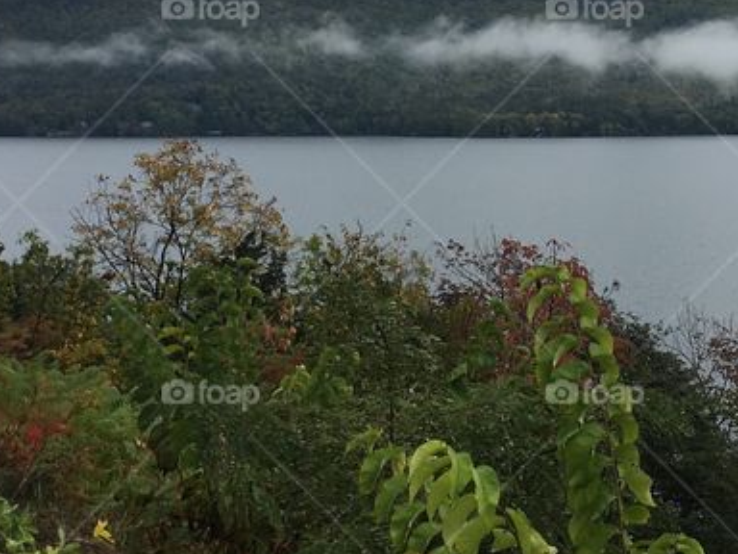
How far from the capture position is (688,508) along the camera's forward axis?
1353cm

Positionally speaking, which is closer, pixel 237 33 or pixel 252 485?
pixel 252 485

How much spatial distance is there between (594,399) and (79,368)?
870 cm

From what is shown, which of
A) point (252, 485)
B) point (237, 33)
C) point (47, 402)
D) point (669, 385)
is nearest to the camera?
point (252, 485)

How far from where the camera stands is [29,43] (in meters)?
73.2

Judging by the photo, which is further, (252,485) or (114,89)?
(114,89)

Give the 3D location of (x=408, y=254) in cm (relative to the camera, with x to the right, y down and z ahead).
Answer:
(60, -34, 1890)

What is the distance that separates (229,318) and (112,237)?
9.16 m

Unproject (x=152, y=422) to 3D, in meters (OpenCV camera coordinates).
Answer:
(-1.18, 0.79, 7.52)

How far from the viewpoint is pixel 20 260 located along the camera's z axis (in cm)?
1663

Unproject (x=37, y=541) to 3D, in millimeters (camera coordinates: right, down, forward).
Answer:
(-1565, 1249, 6648)

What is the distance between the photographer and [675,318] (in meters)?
24.8

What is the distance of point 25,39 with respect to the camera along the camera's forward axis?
74559 mm

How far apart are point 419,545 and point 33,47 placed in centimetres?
7160

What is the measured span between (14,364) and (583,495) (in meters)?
7.59

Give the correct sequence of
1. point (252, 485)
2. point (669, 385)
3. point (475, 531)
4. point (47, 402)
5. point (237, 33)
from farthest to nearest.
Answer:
point (237, 33) > point (669, 385) > point (47, 402) > point (252, 485) > point (475, 531)

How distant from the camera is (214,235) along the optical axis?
16.7 m

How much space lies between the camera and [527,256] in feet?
57.5

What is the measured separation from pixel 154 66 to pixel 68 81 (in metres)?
4.25

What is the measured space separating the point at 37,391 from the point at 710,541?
715 cm

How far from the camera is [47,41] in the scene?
74848mm

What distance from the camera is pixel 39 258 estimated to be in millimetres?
16374

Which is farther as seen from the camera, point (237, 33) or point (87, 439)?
point (237, 33)
